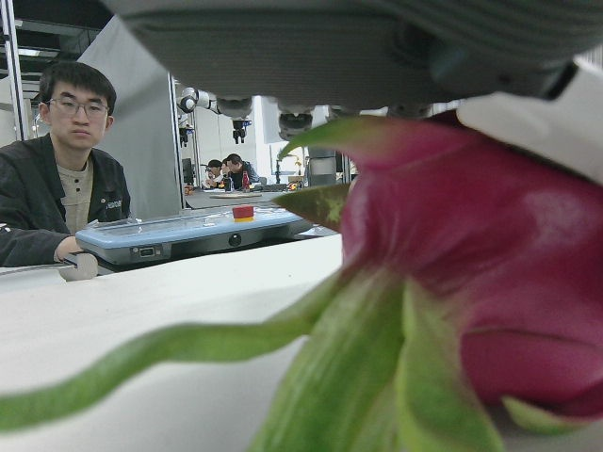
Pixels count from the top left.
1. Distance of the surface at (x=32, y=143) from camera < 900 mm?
No
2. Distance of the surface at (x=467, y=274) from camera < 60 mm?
No
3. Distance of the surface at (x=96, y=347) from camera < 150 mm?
No
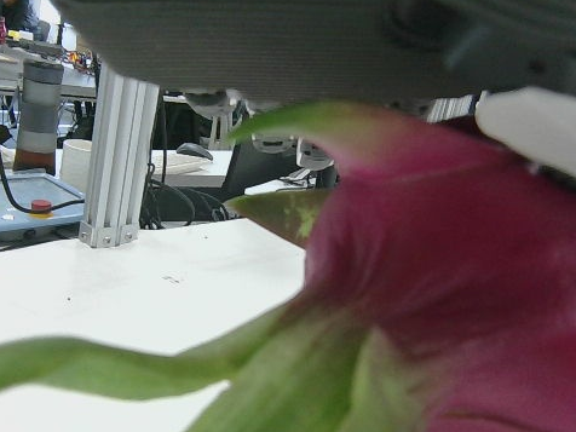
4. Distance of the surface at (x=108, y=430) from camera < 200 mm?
No
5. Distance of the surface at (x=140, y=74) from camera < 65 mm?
No
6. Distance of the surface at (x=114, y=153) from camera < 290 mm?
No
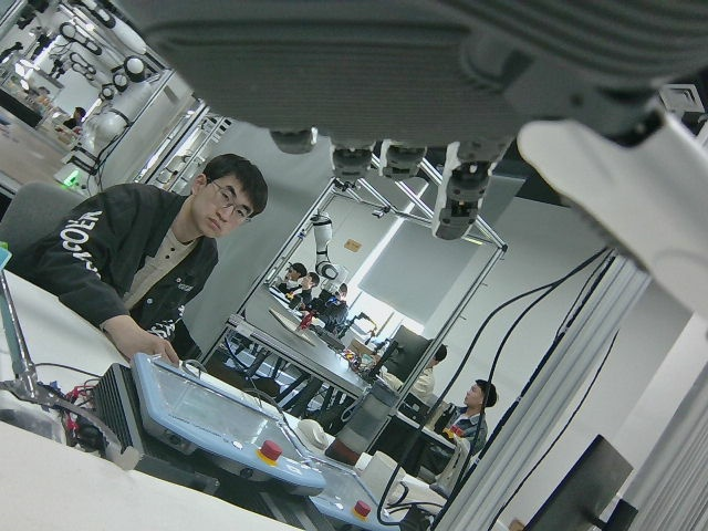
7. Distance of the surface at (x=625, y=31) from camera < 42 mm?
No
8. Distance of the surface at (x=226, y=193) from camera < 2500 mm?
Yes
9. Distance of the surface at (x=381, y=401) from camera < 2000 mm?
Yes
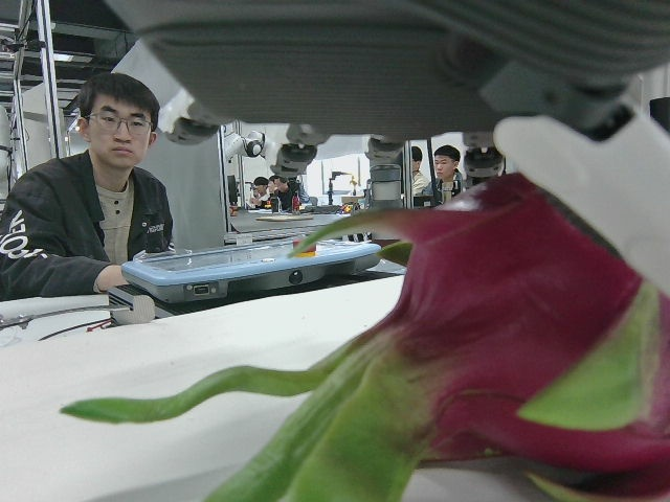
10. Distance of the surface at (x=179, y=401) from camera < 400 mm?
Yes
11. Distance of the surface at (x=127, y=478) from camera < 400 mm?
Yes
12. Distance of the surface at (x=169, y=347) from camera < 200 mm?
No
